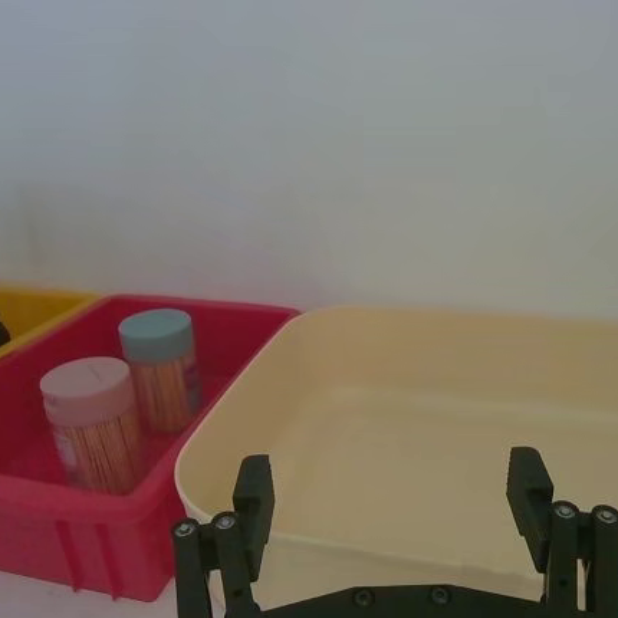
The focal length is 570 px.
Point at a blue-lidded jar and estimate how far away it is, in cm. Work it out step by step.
Location: (157, 337)
Opposite edges: (153, 311), (170, 432)
Size in the image = sqrt((170 - 153)^2 + (432 - 311)^2) = 122 px
Actual size ≈ 9.0 cm
Depth = focal length * actual size / size in the image = 570 * 9.0 / 122 = 42.0 cm
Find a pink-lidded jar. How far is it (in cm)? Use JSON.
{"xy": [91, 403], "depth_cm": 32.0}
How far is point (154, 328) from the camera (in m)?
0.396
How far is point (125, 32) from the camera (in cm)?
41.5
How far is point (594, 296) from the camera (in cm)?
42.0
